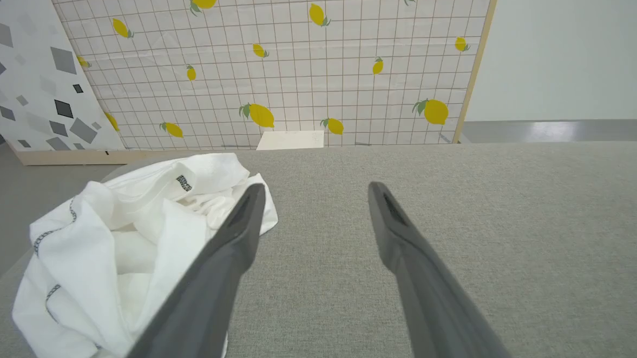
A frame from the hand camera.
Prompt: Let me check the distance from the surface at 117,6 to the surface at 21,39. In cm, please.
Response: 38.4

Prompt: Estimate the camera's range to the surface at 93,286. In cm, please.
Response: 16.2

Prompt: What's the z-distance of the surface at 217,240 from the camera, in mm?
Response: 82

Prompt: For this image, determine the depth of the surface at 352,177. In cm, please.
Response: 35.8

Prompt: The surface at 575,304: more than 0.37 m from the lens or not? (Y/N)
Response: N

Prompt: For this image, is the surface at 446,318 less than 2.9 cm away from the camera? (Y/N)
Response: N

